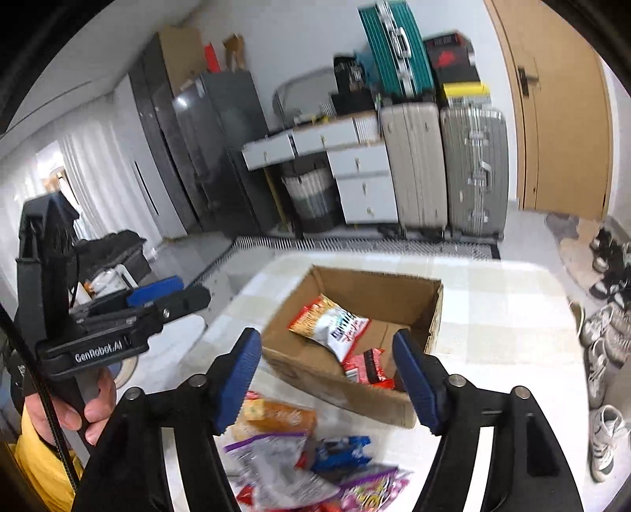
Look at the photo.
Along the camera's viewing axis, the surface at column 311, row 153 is 168 centimeters out.
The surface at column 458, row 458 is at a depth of 4 centimeters.
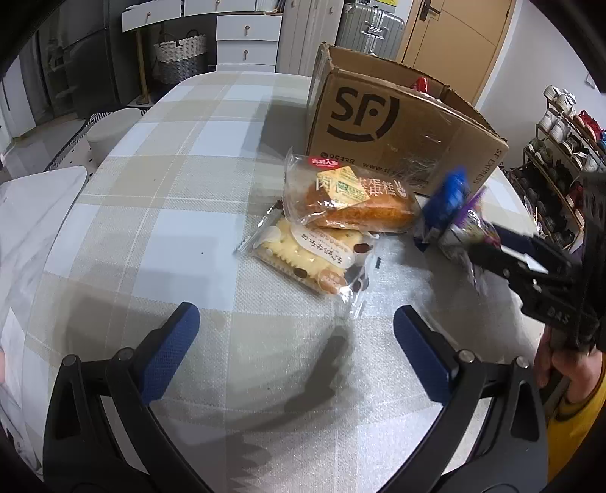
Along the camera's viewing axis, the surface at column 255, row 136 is 29 centimeters out.
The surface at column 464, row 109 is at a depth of 26 centimeters.
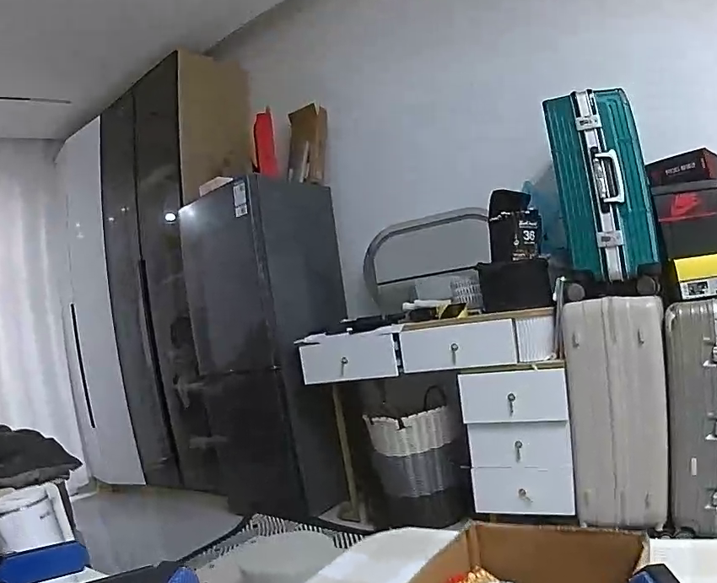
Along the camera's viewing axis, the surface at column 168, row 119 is 276 centimeters out.
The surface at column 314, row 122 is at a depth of 272 centimeters.
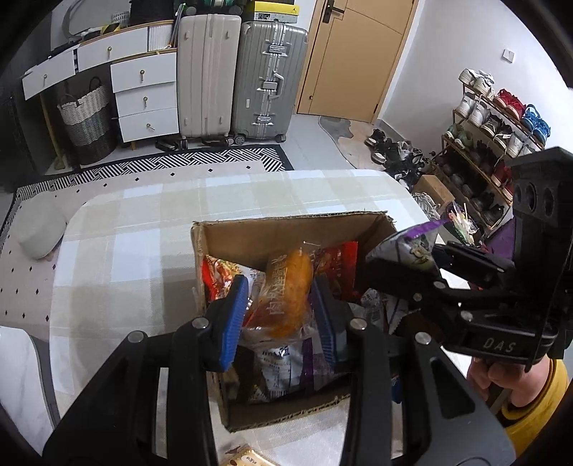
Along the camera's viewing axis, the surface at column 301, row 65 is 114 centimeters out.
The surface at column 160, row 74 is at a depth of 95 centimeters.
